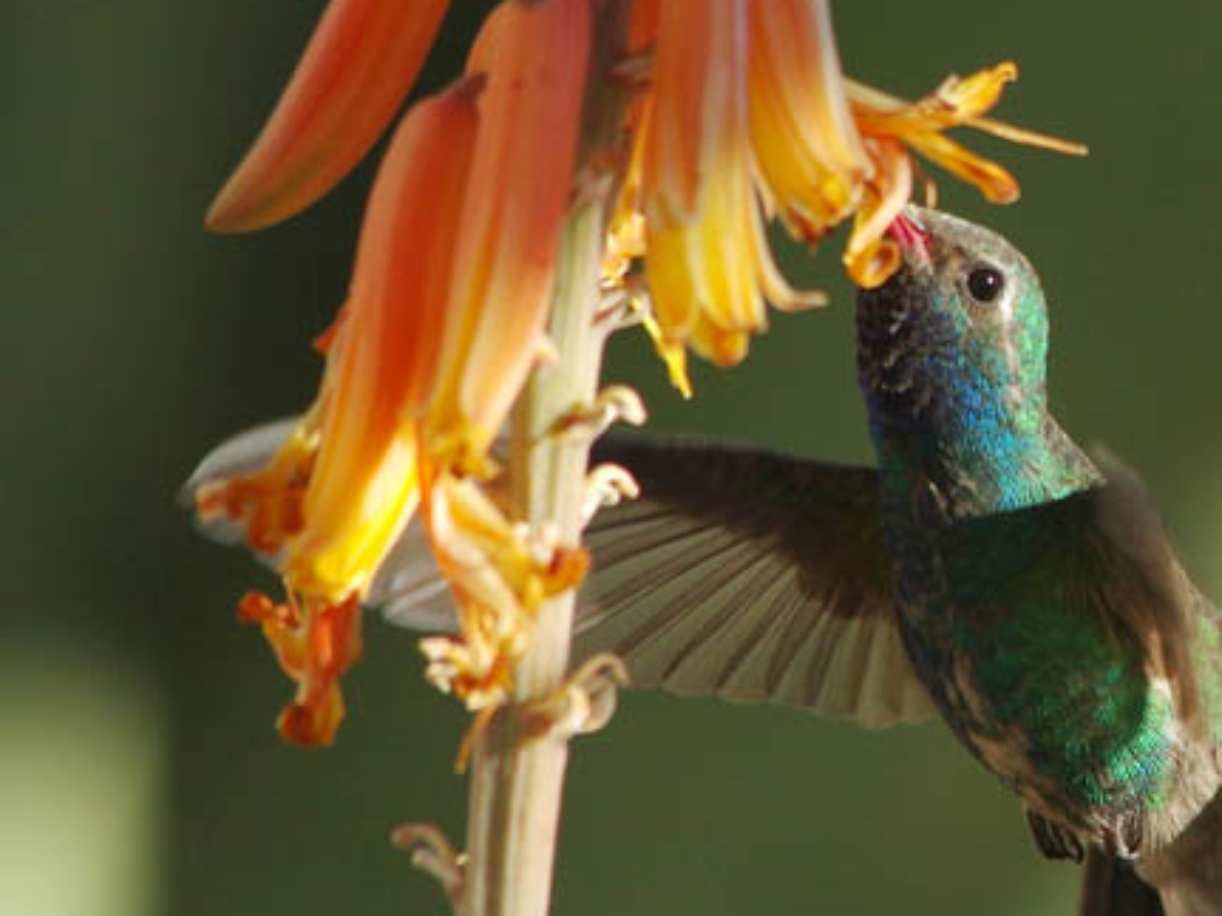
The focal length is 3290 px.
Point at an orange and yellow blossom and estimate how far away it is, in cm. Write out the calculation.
Pixel: (361, 415)
Opposite edges: (282, 727), (463, 80)
Span in the image = √((463 − 282)² + (727 − 80)²) = 672 px
True span ≈ 4.4 cm
Distance = focal length × true span ÷ span in the image = 3290 × 4.4 ÷ 672 = 21.5 cm
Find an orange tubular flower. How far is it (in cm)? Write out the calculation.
Pixel: (503, 333)
Opposite edges: (469, 701), (537, 9)
Span in the image = √((537 − 469)² + (701 − 9)²) = 695 px
True span ≈ 4.5 cm
Distance = focal length × true span ÷ span in the image = 3290 × 4.5 ÷ 695 = 21.3 cm
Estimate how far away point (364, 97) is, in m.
0.221
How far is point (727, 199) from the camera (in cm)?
21.7
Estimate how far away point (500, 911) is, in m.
0.216
